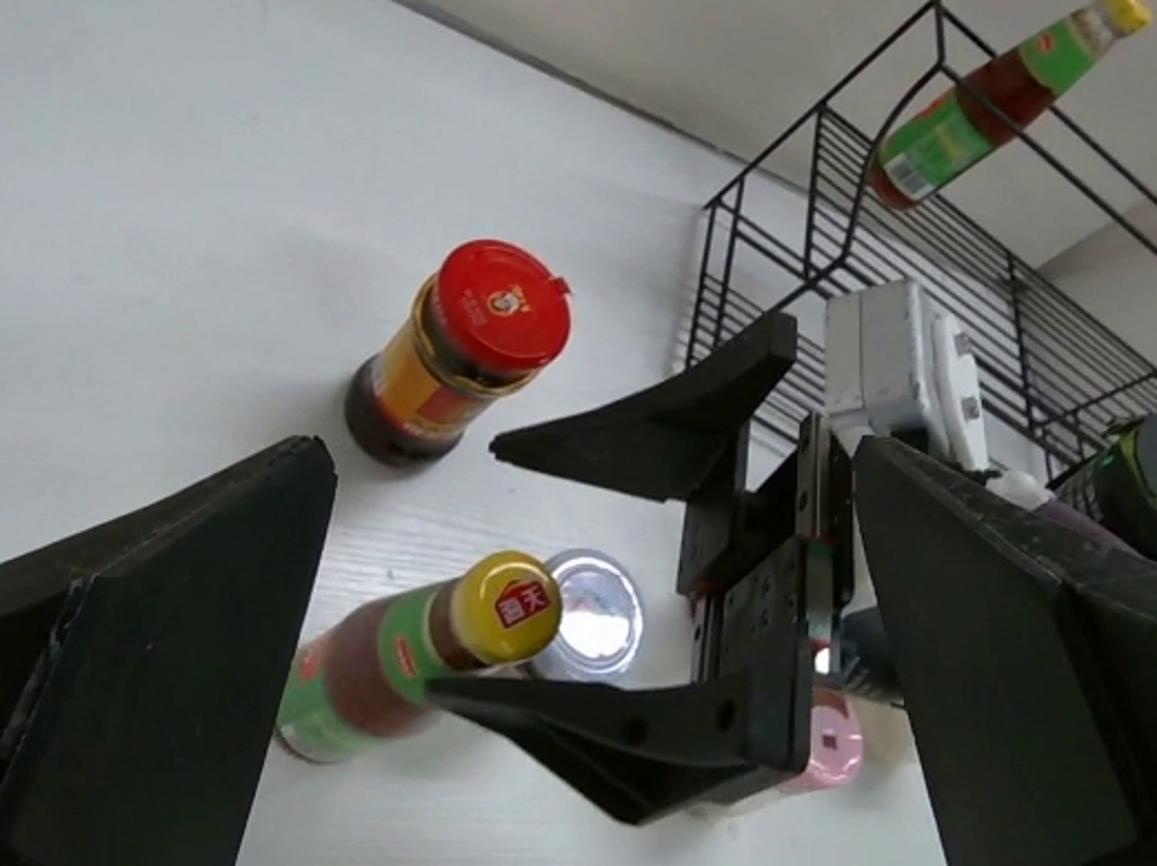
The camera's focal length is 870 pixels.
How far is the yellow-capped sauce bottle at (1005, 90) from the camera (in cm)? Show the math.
Actual span: about 4.6 cm
Endpoints: (986, 64), (1029, 123)
Span in pixels = sqrt((1029 - 986)^2 + (123 - 64)^2) = 73 px
Distance = focal length * actual span / span in pixels = 870 * 4.6 / 73 = 54.8 cm
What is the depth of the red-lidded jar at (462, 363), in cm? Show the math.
Actual span: about 5.3 cm
Endpoints: (411, 313), (496, 397)
Span in pixels = sqrt((496 - 411)^2 + (397 - 313)^2) = 120 px
Distance = focal length * actual span / span in pixels = 870 * 5.3 / 120 = 38.4 cm
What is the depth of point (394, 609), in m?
0.297
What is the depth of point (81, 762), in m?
0.080
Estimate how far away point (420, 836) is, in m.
0.390
